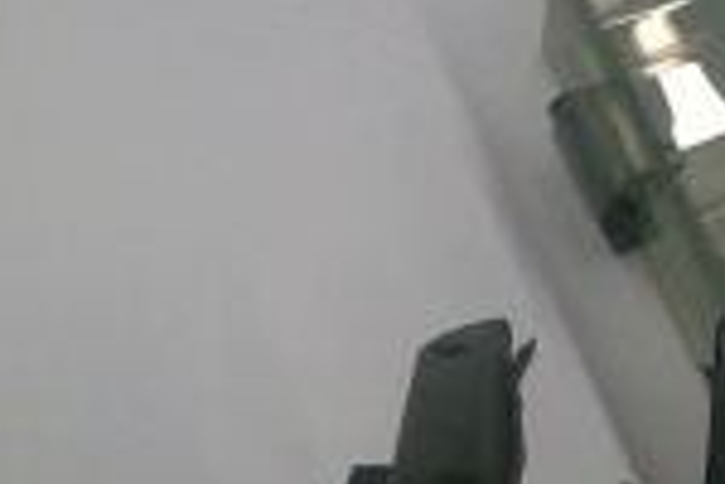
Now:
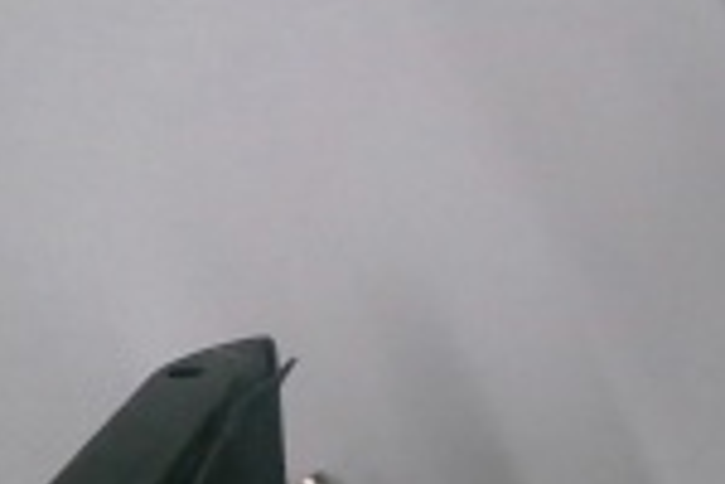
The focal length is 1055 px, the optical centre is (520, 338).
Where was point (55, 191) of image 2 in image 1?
out of view
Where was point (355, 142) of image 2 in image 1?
[201, 290]
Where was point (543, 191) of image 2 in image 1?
[338, 329]
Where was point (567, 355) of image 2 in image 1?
[347, 452]
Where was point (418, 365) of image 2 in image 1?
[237, 456]
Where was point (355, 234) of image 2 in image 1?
[197, 359]
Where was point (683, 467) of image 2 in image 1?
out of view
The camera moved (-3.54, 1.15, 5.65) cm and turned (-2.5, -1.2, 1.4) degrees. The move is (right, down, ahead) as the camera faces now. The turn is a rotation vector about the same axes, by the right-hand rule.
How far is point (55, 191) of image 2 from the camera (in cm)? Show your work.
Same point in image 1: out of view, so can't triangulate
Depth by eye ≈ 15.1 cm
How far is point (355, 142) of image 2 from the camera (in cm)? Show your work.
Same point in image 1: (201, 290)
Lens distortion: small
Without the rotation = (201, 290) rotated by (2.5, 1.2, -1.4) degrees = (222, 252)
Parallax in x = 222 − 355 = -133 px
Pixels from centre = 222 − 520 = -298 px
Depth = (focal length × move right − pixels from centre × move ahead) ÷ parallax = (1055 × (-3.54) − (-298) × 5.65) ÷ (-133) = (-3734.7 − (-1683.7)) ÷ (-133) = -2051 ÷ (-133) = 15.4 cm
